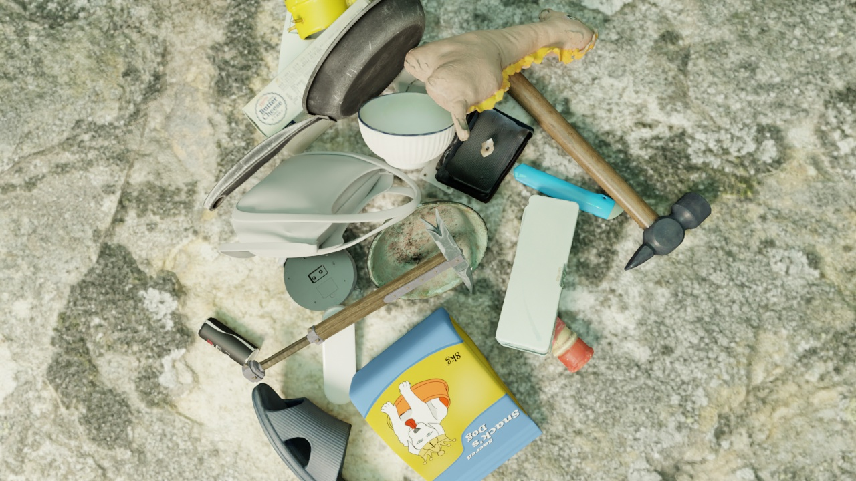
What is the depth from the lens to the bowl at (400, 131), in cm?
73.3
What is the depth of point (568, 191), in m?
0.800
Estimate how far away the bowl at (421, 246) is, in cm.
77.3
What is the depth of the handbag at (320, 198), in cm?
73.0
